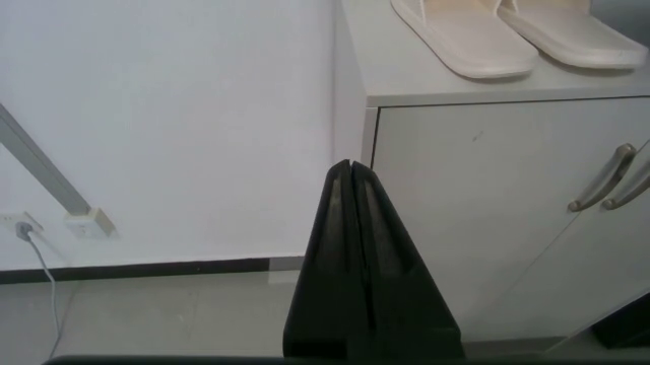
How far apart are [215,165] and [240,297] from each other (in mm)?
401

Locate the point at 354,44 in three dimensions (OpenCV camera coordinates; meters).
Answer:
(0.026, -0.117, 0.271)

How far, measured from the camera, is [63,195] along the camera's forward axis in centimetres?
62.8

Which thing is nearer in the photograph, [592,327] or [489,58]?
[489,58]

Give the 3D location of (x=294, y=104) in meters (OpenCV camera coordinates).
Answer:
(-0.046, -0.132, 0.529)

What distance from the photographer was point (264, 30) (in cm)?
45.4

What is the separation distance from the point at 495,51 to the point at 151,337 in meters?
0.89

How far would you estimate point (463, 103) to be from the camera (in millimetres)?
234

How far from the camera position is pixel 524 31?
0.895 ft

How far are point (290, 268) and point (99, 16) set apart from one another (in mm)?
673

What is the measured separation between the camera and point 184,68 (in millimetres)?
479

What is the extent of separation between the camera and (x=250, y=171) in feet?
2.06

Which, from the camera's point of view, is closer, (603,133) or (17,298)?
(603,133)

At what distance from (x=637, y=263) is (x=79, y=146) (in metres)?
0.87

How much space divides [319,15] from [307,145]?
0.22 metres

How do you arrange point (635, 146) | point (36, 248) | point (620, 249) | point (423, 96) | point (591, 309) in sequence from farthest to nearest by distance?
point (36, 248) → point (591, 309) → point (620, 249) → point (635, 146) → point (423, 96)

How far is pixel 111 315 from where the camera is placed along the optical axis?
817 mm

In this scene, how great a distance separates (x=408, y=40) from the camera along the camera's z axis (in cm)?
27.7

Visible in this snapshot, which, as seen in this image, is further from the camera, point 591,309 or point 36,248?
point 36,248

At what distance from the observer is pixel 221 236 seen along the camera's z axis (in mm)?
776

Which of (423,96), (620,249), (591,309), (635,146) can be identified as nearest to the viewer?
(423,96)

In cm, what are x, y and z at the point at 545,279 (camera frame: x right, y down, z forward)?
(31.6, 13.0, 46.7)

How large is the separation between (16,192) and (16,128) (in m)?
0.18
